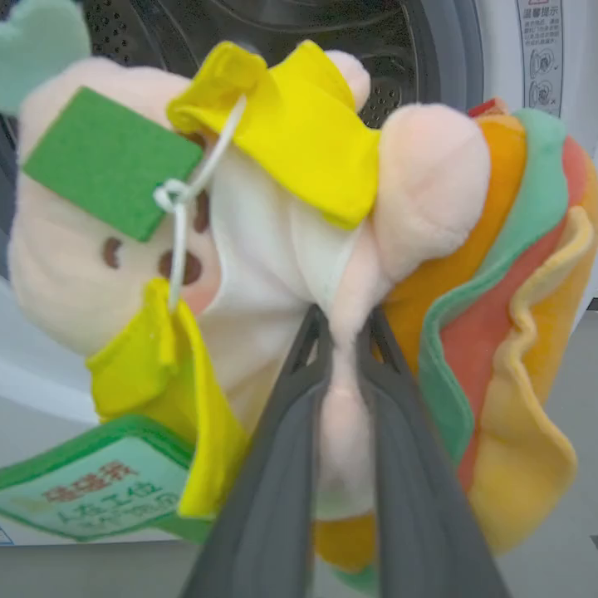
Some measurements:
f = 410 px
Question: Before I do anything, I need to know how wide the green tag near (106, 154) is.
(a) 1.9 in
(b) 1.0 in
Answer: b

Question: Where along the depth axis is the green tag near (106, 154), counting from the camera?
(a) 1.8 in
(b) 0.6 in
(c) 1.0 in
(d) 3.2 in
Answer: d

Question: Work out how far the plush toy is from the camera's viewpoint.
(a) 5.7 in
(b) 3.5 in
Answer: b

